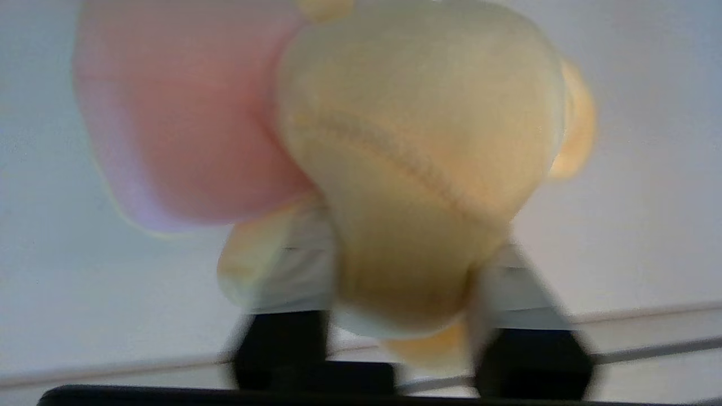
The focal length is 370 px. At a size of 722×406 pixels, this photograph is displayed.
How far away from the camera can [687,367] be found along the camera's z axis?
0.258 metres

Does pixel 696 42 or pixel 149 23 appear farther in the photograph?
pixel 696 42

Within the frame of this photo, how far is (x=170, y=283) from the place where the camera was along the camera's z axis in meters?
0.178

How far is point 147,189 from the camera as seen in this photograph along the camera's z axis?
0.177 m

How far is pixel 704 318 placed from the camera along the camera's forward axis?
0.884ft

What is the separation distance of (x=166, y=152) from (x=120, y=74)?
1.69 inches

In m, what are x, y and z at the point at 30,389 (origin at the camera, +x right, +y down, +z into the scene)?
(-0.148, 0.081, 0.163)

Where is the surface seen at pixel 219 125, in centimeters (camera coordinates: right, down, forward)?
(-7.0, -4.0, 17.9)

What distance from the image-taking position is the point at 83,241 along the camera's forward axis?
0.560 feet

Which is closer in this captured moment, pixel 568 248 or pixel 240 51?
pixel 240 51

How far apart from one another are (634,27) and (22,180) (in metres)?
0.409

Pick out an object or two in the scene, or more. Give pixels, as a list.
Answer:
- pale yellow plush toy (423, 140)

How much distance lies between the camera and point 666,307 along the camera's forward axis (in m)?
0.257

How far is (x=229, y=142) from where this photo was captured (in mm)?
179

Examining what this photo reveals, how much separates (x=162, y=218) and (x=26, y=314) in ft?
0.229

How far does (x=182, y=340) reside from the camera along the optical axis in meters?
0.178

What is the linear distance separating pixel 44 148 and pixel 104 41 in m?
0.058
